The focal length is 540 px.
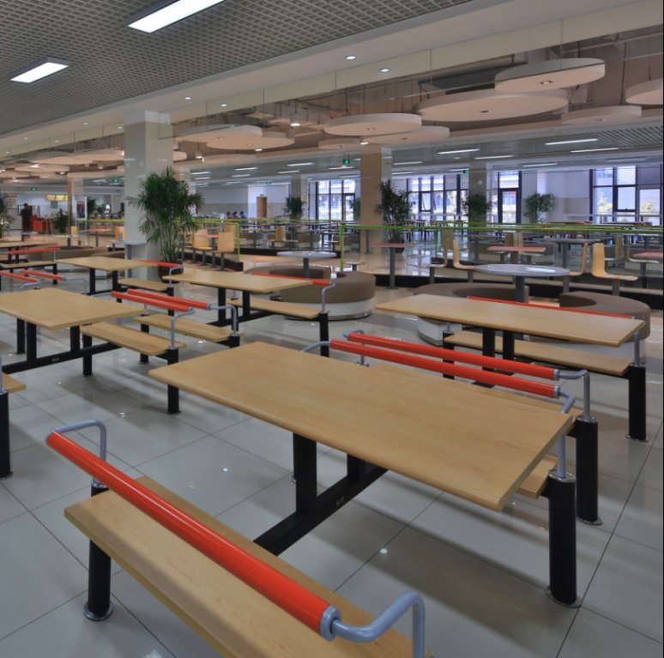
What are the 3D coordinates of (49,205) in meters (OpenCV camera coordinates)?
(-22.63, -9.89, 43.56)

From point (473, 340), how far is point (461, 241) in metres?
5.71

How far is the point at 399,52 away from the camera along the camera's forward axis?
258 inches

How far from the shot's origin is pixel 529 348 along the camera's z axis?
3857mm

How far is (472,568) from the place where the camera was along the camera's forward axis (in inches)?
86.0

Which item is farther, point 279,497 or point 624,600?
point 279,497

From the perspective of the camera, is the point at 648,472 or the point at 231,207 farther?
the point at 231,207

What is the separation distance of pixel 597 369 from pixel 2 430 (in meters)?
3.38

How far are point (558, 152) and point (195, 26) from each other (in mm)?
4699

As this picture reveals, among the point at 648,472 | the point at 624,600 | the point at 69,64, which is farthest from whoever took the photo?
the point at 69,64

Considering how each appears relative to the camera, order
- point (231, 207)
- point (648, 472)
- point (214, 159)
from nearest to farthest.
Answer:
point (648, 472) < point (214, 159) < point (231, 207)

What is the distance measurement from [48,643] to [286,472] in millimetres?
1382

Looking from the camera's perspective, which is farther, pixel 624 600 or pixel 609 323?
pixel 609 323

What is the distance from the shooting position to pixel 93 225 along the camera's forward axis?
66.7 ft

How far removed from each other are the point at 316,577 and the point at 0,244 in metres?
12.5

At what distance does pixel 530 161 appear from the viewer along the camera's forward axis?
12.3ft

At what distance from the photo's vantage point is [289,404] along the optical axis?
6.11 feet

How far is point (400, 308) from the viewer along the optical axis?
3.81 meters

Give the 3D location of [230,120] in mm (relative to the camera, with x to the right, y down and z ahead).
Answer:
(-1856, -3807, 9938)

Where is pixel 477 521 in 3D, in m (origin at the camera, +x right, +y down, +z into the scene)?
(0.67, 0.89, 2.52)

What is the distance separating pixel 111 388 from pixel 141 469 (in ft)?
5.21

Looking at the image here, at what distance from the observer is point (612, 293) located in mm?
7414

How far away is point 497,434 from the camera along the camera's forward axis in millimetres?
1604
